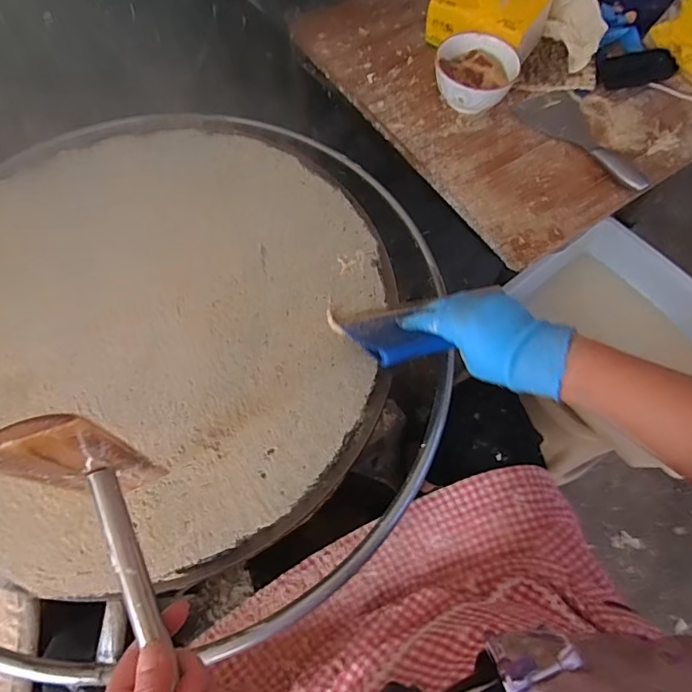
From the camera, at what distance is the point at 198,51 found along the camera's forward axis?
1.025m

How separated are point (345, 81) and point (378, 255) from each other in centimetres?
34.2

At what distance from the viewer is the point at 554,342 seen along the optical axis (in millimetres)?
398

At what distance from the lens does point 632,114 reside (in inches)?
30.21

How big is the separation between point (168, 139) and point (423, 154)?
1.160 feet

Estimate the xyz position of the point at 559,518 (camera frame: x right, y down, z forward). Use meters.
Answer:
(0.238, 0.193, 0.550)

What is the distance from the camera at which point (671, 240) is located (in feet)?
4.756

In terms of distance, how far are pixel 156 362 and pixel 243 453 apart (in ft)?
0.475

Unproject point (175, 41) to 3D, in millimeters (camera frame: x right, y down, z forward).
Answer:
(-342, -610, 989)

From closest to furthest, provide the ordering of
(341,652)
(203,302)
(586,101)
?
(341,652), (203,302), (586,101)

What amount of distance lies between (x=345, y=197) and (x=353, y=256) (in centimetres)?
9.4

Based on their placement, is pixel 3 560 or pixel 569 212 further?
pixel 569 212

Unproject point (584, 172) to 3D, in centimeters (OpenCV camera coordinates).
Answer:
(34.2, -24.8, 70.5)

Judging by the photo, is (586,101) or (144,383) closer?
(144,383)

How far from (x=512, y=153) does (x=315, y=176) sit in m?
0.293

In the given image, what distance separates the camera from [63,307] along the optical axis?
0.572 m

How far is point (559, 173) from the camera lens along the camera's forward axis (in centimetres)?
70.6

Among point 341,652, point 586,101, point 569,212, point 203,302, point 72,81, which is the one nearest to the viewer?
point 341,652

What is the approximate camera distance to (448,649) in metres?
0.392

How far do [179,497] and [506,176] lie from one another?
23.25 inches

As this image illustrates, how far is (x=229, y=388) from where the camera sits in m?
0.533

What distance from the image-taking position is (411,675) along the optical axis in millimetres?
376

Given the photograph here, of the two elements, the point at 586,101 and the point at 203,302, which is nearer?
the point at 203,302
